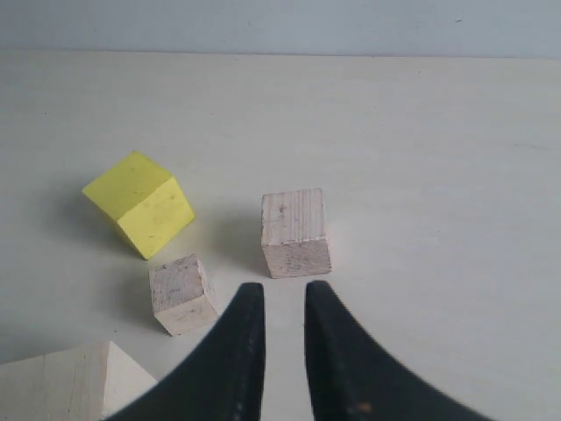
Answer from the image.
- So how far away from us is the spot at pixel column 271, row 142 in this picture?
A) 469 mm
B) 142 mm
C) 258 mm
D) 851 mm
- A
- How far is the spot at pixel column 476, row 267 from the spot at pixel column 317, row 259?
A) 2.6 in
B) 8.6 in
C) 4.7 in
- C
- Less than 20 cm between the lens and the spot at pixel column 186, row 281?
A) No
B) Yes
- A
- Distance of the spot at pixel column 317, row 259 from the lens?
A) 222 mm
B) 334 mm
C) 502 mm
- B
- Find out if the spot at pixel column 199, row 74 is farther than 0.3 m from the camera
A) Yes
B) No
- A
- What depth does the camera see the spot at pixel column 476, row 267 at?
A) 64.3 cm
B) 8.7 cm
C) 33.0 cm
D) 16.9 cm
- C
